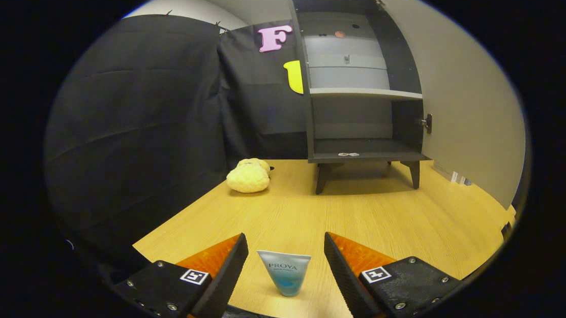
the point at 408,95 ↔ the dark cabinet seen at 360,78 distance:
31.9 cm
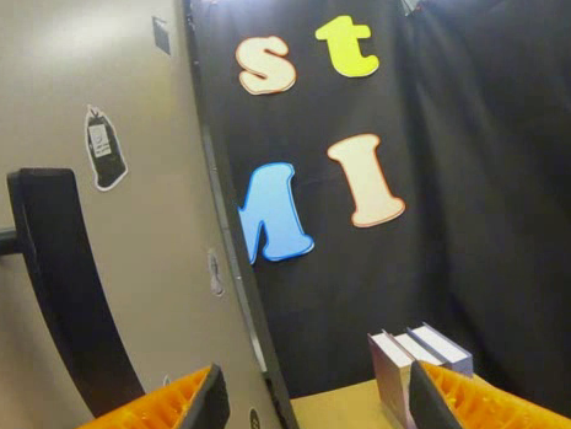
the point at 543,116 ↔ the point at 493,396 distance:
97.2 cm
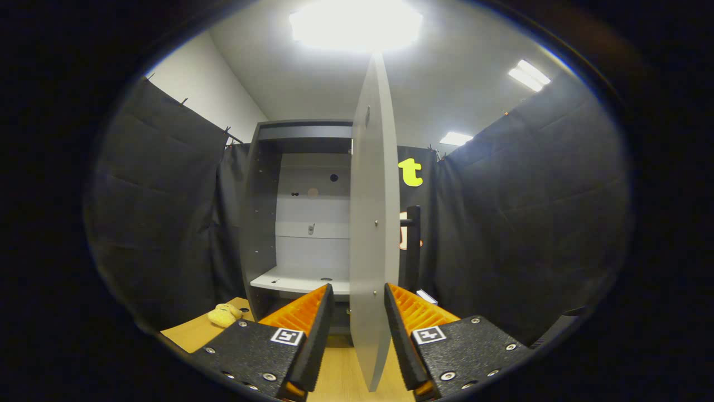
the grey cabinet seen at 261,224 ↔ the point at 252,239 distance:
10.5 cm
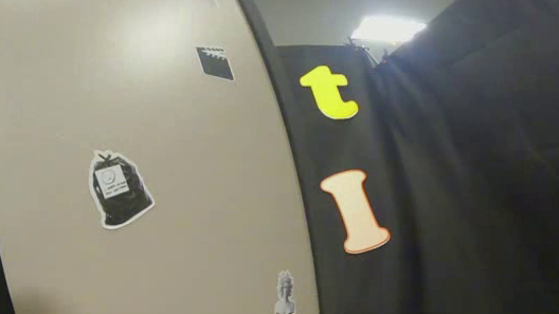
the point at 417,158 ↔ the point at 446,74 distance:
39.1 cm
